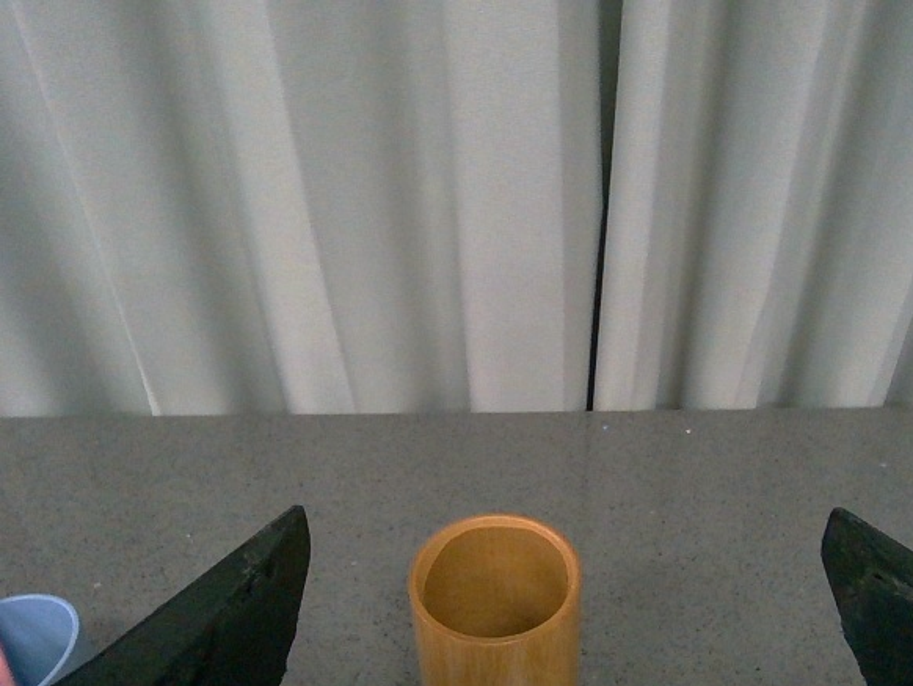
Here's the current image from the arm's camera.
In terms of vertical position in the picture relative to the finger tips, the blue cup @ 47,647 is further down.
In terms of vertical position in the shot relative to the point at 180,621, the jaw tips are further up.
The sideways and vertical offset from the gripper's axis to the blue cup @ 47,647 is 25.3 cm to the left and 22.0 cm down.
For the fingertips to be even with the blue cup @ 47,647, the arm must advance 14.1 cm.
